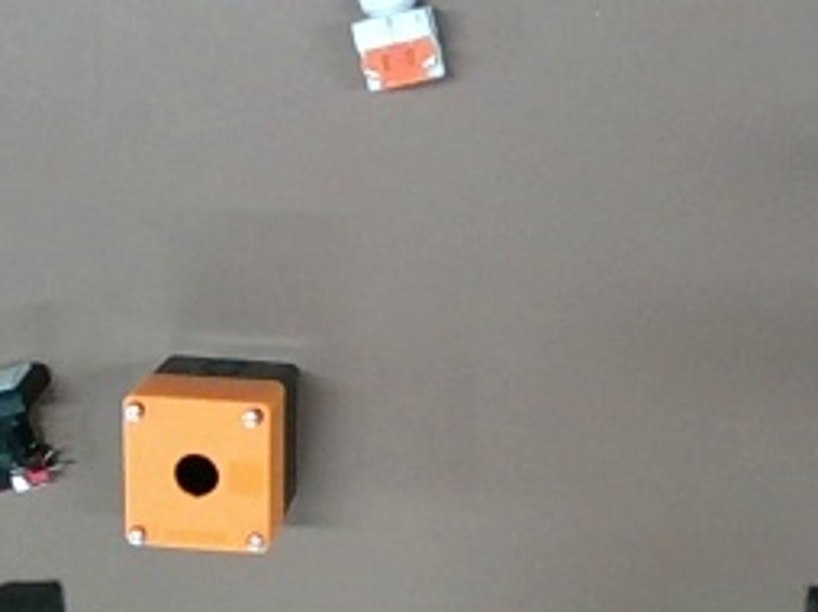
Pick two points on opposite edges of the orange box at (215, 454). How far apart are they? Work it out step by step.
Real span ≈ 8.3 cm
Opposite edges: (122, 451), (296, 457)
Apparent span = √((296 − 122)² + (457 − 451)²) = 174 px
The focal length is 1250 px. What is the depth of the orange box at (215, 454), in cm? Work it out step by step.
Distance from the camera = focal length × real span ÷ apparent span = 1250 × 8.3 ÷ 174 = 59.6 cm
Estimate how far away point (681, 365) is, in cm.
64.3
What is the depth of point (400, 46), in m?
0.59
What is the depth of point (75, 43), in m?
0.63
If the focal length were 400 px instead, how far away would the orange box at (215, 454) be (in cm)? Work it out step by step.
Distance from the camera = focal length × real span ÷ apparent span = 400 × 8.3 ÷ 174 = 19.1 cm
